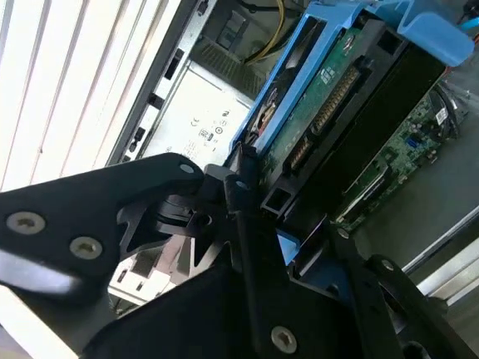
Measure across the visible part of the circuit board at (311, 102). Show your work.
Real span ~ 6.5 cm
Edge pixels: (260, 183), (358, 29)
Span in the image = sqrt((358 - 260)**2 + (183 - 29)**2) = 183 px
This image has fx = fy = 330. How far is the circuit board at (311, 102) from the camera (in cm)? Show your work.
Distance = focal length * real span / span in the image = 330 * 6.5 / 183 = 11.7 cm
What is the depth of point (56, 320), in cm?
6.0
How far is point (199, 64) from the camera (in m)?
0.28
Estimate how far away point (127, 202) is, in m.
0.09
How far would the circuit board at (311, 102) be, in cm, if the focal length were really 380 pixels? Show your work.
Distance = focal length * real span / span in the image = 380 * 6.5 / 183 = 13.5 cm
